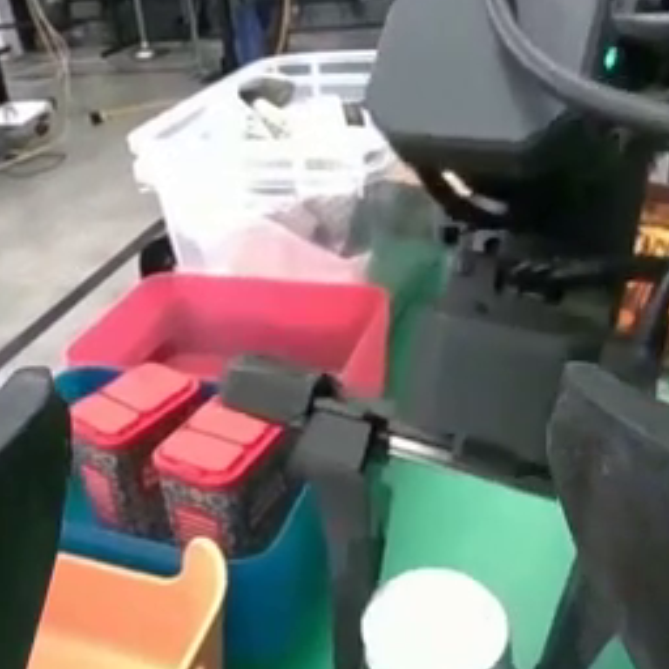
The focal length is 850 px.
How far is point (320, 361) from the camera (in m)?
0.593
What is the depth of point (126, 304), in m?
0.578
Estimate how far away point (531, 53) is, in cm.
19.7
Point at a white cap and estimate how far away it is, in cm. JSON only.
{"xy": [435, 620], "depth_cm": 26.4}
